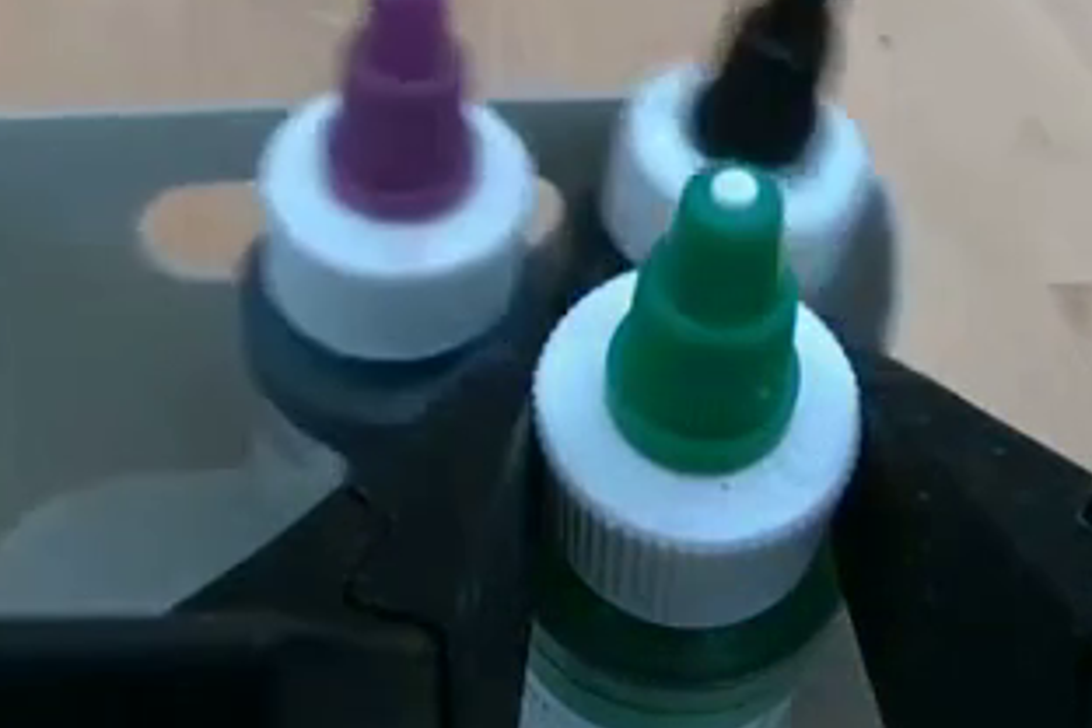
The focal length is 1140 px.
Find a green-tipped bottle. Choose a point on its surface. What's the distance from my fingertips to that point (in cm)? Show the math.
Where the fingertips would meet: pixel (684, 391), depth ~ 10.9 cm
Green-tipped bottle: pixel (698, 400), depth ~ 8.1 cm
Forward = object depth - fingertip depth = 8.1 - 10.9 = -2.8 cm
Right of the fingertips ~ -0.2 cm
Down from the fingertips ~ -0.4 cm
Straight-line distance = sqrt(forward**2 + right**2 + down**2) = sqrt((-2.8)**2 + (-0.2)**2 + (-0.4)**2) = 2.8 cm
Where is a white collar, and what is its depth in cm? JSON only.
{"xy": [694, 558], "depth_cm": 8.4}
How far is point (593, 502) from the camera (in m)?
0.08
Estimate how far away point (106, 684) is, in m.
0.04
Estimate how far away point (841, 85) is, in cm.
28.8
